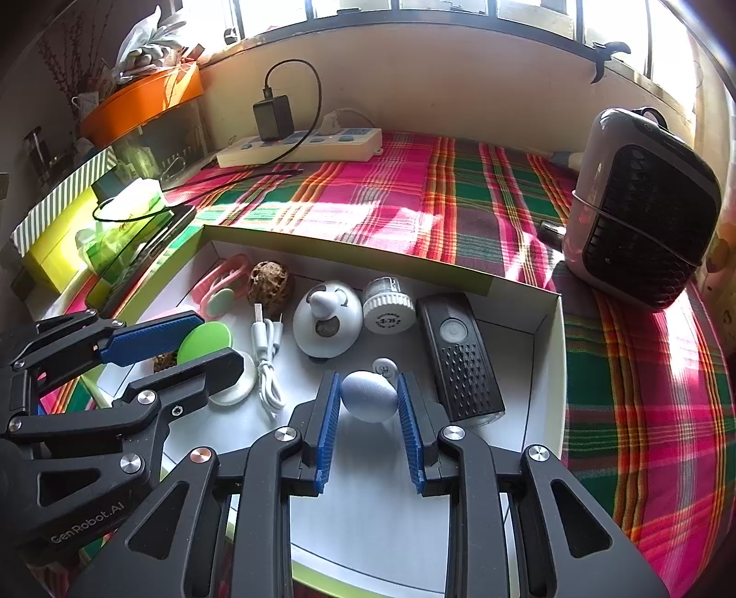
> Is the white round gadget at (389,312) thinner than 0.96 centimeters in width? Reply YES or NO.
NO
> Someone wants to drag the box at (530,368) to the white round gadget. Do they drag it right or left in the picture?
Left
